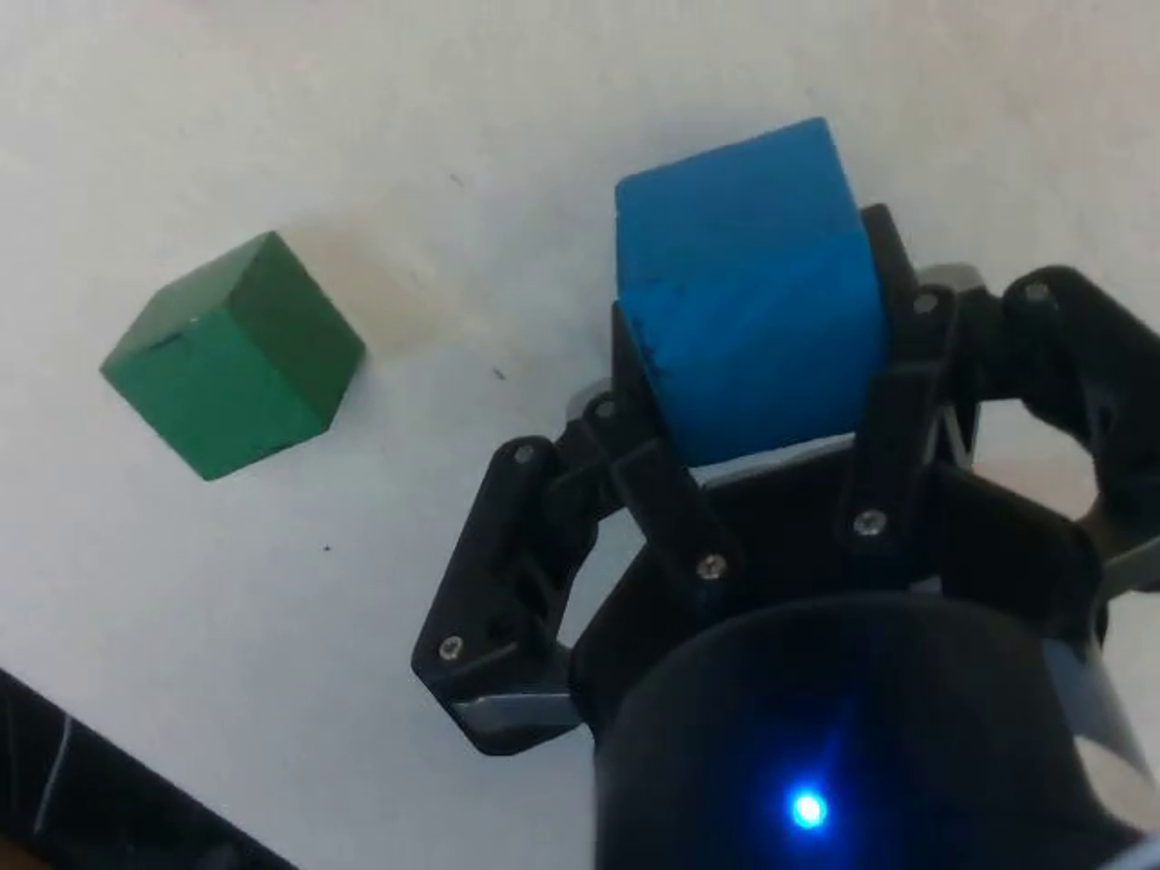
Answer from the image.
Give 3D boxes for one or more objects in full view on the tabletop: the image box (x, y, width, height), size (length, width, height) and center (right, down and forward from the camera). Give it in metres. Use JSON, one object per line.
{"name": "green cube", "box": [102, 234, 262, 246], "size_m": [0.050, 0.050, 0.050], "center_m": [-0.106, -0.027, 0.349]}

